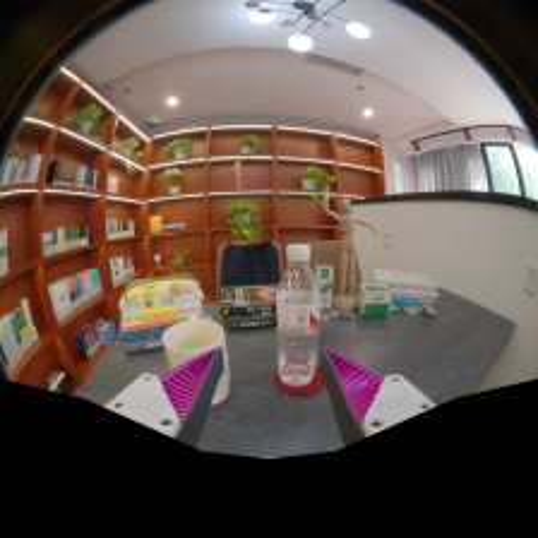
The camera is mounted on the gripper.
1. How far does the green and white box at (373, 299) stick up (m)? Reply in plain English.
The green and white box at (373, 299) rises 0.075 meters from the table.
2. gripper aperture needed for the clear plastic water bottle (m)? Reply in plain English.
To fit around the clear plastic water bottle, the fingers should spread 0.055 meters.
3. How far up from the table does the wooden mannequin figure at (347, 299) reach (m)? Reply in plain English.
The wooden mannequin figure at (347, 299) stands 0.294 meters high.
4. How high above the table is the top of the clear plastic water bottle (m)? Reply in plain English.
Measured up from the table, the highest point of the clear plastic water bottle is at 0.214 meters.
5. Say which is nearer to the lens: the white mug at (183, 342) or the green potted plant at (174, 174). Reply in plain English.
Between the white mug at (183, 342) and the green potted plant at (174, 174), the one that comes first in depth is the white mug.
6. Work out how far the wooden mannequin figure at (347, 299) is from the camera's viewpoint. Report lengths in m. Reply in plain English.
The distance between the lens and the wooden mannequin figure at (347, 299) is 0.614 meters.
